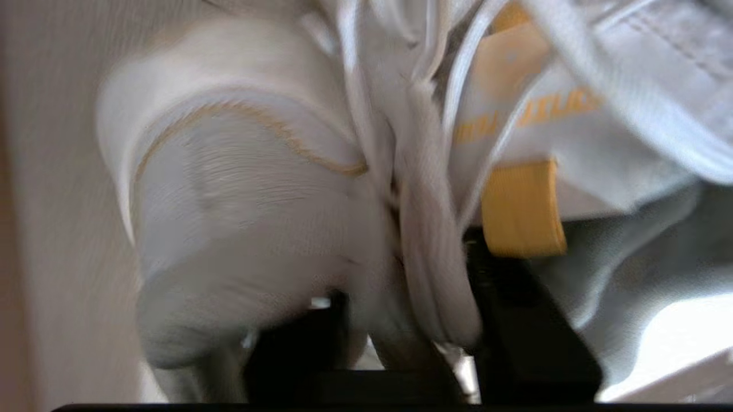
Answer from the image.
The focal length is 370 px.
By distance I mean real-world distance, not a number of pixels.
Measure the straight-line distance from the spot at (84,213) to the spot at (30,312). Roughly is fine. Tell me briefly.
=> That's roughly 8 cm.
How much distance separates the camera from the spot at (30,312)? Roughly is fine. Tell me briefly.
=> I'd estimate 22 cm.
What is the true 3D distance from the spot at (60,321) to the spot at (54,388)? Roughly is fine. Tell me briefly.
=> roughly 7 cm
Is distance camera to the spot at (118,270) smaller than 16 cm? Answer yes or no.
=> No.
